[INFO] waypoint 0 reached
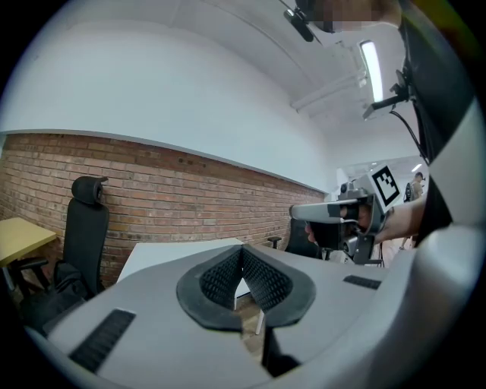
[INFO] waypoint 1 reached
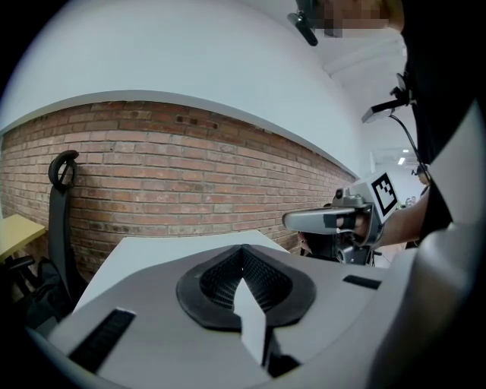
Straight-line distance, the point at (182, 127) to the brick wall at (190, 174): 23.8 centimeters.
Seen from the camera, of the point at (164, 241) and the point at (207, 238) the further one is the point at (207, 238).
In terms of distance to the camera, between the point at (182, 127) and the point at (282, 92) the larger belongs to the point at (282, 92).
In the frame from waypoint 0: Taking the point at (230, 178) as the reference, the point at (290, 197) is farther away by 59.3 centimeters.
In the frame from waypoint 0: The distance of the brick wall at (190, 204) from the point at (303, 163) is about 163.3 centimeters.
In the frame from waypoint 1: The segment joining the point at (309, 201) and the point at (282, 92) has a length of 96.0 centimeters.
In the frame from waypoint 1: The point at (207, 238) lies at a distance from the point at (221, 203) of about 20.4 centimeters.
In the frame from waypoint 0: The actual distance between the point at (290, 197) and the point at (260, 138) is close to 96.5 centimeters.
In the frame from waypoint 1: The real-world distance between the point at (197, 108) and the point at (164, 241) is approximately 69.6 centimeters.
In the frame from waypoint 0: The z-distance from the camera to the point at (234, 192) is 103.7 centimeters.
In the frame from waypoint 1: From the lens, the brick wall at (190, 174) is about 53.5 centimeters away.
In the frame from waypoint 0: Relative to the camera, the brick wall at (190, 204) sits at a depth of 80.6 centimeters.
